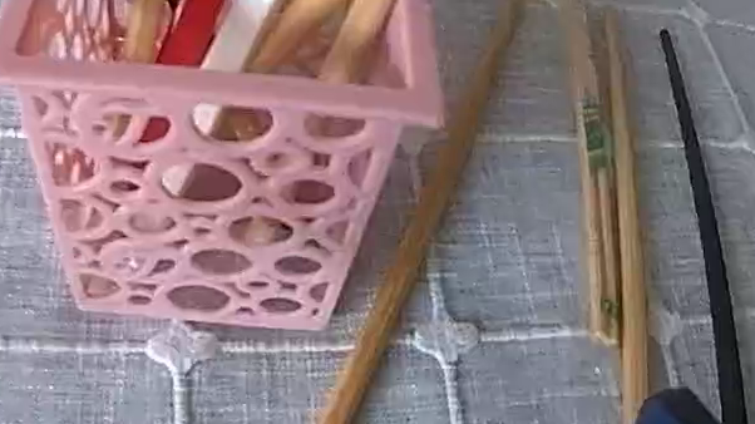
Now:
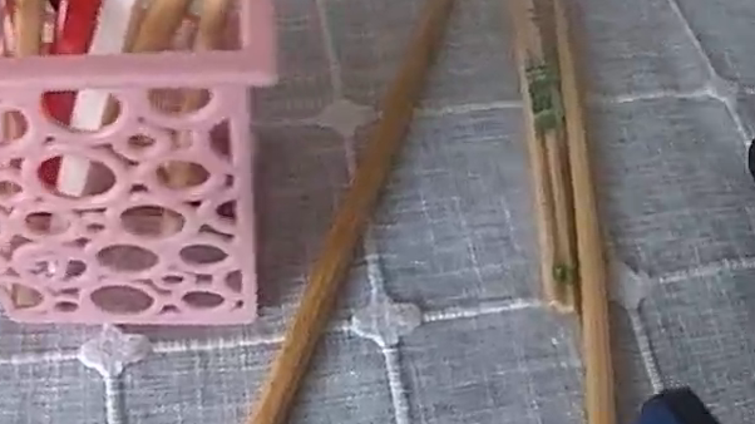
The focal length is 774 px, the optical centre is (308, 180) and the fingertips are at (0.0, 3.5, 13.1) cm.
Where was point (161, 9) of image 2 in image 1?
[294, 23]
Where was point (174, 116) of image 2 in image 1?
[322, 139]
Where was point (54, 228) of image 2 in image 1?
[157, 228]
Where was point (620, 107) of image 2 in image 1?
[663, 153]
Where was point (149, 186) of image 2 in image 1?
[271, 199]
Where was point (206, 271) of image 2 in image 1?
[294, 280]
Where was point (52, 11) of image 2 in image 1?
[169, 9]
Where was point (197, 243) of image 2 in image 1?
[296, 255]
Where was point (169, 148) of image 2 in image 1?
[306, 168]
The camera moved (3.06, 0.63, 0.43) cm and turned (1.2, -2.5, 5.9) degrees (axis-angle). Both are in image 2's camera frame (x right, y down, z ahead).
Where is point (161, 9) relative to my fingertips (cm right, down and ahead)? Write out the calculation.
Match in image 1: (294, 23)
Lens distortion: small
With the camera's turn undone = (294, 23) rotated by (-1.2, 2.5, -5.9) degrees = (313, 40)
Disparity in x = 313 - 161 = 152 px
Pixels from centre = 313 - 308 = 5 px
Depth = (focal length · move right - pixels from centre · move ahead) / disparity = (774 · 3.06 - 5 · 0.43) / 152 = (2368.44 - 2.15) / 152 = 2366.29 / 152 = 15.6 cm
Right of the camera ≈ -3.1 cm
Down from the camera ≈ -3.6 cm
From the fingertips = (right, down, depth) - fingertips = (-3.1, -3.6, 15.6) - (0.0, 3.5, 13.1) = (-3.1, -7.1, 2.5) cm
Is that point where the fingertips would close? no
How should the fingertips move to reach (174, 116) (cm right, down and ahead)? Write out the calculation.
Match in image 1: (322, 139)
Lens distortion: small
With the camera's turn undone = (322, 139) rotated by (-1.2, 2.5, -5.9) degrees = (352, 152)
Disparity in x = 352 - 174 = 178 px
Pixels from centre = 352 - 308 = 44 px
Depth = (focal length · move right - pixels from centre · move ahead) / disparity = (774 · 3.06 - 44 · 0.43) / 178 = (2368.44 - 18.92) / 178 = 2349.52 / 178 = 13.2 cm
Right of the camera = (x - centre x) · depth / focal length = (174 - 308) · 13.2 / 774 = -2.3 cm
Down from the camera = (y - centre y) · depth / focal length = (116 - 180) · 13.2 / 774 = -1.1 cm
From the fingertips = (right, down, depth) - fingertips = (-2.3, -1.1, 13.2) - (0.0, 3.5, 13.1) = (-2.3, -4.6, 0.1) cm
Is that point where the fingertips would close? no
